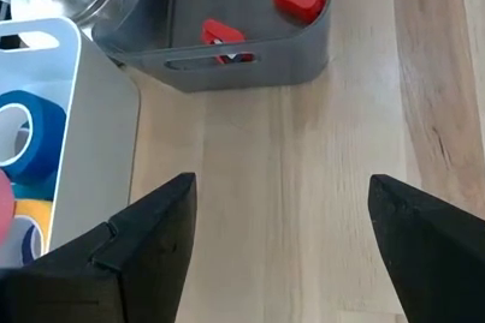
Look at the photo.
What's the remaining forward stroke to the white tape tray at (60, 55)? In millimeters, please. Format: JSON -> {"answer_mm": 187}
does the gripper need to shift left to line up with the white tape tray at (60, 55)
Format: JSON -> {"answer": true}
